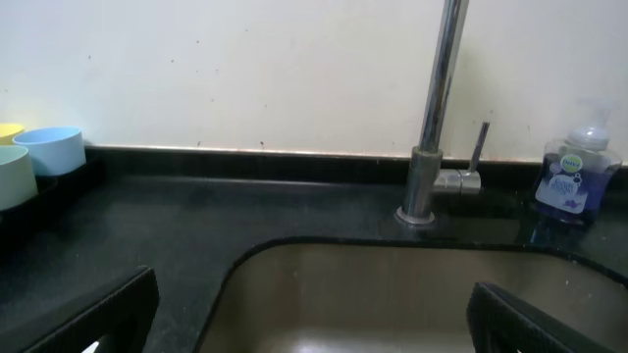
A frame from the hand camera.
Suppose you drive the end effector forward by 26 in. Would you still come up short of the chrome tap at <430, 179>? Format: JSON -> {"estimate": false}
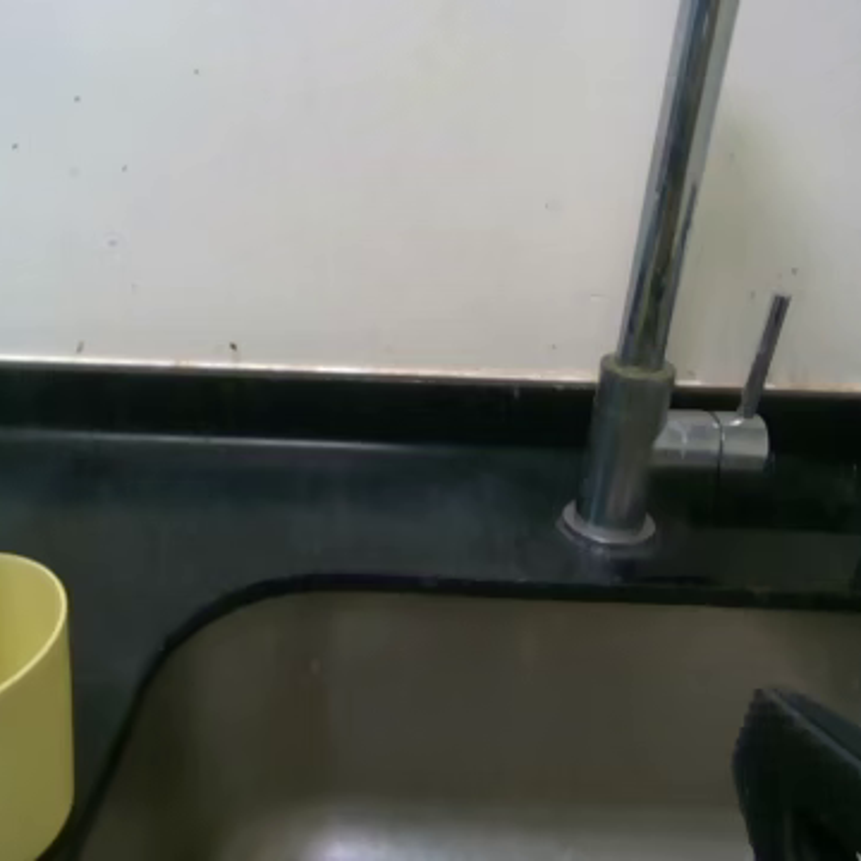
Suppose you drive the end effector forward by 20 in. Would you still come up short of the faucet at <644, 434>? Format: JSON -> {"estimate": false}
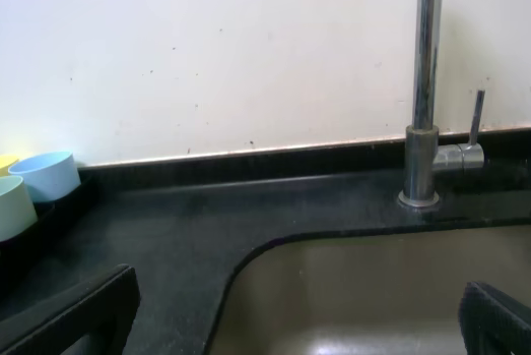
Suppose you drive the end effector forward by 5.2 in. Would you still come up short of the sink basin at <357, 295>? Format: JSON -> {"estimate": true}
